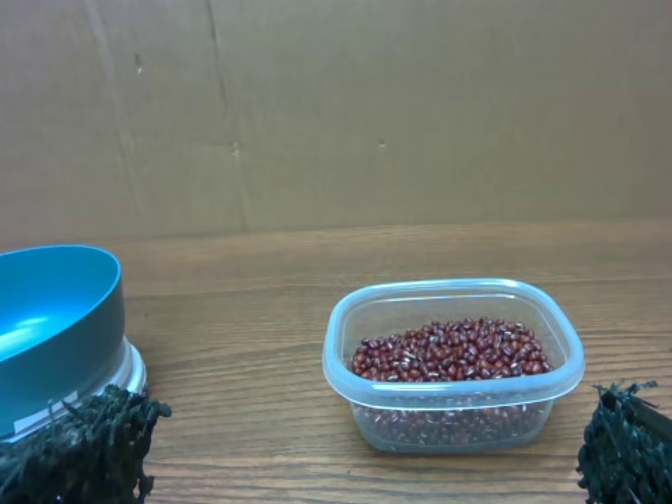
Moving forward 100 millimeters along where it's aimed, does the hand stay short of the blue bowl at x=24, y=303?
Yes.

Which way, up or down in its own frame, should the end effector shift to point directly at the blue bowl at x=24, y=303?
Down.

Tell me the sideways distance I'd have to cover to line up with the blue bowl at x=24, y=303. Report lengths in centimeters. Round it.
29 centimeters to the left.

